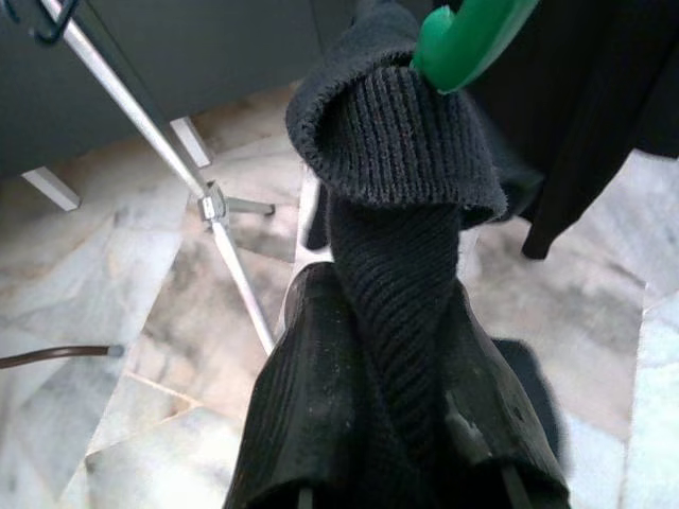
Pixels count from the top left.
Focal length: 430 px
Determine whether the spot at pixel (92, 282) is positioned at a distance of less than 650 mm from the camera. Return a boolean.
False

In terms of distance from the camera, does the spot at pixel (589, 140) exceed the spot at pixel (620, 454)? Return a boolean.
False

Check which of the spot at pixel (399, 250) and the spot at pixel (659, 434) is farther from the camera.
The spot at pixel (659, 434).

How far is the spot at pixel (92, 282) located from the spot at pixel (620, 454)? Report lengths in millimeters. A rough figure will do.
Roughly 1121 mm.

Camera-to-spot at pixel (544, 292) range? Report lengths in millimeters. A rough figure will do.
Roughly 809 mm.

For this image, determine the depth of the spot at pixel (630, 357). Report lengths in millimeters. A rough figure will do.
Roughly 727 mm.

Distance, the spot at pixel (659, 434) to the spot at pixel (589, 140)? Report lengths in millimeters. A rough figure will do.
Roughly 495 mm.

